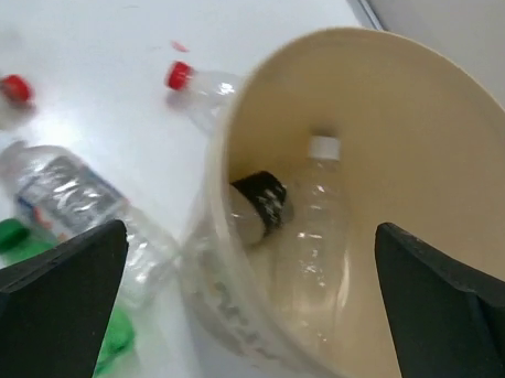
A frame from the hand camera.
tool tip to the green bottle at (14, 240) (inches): 12.5
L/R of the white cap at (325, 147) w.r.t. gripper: right
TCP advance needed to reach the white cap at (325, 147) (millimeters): 204
